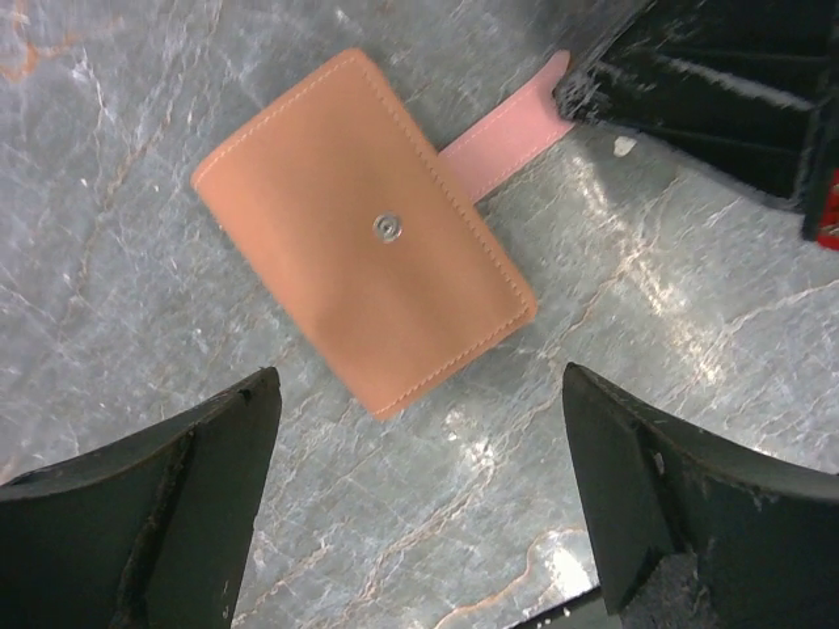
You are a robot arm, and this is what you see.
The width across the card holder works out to 2.8 in.
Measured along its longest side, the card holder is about 4.1 in.
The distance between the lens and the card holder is 6.6 in.
